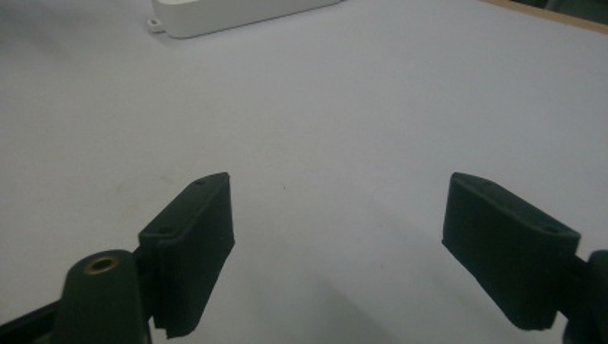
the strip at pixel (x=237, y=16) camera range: 30.7 centimetres
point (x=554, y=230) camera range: 6.7 centimetres
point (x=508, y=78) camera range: 26.1 centimetres
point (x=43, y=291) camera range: 13.2 centimetres
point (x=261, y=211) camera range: 16.3 centimetres
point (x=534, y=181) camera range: 18.3 centimetres
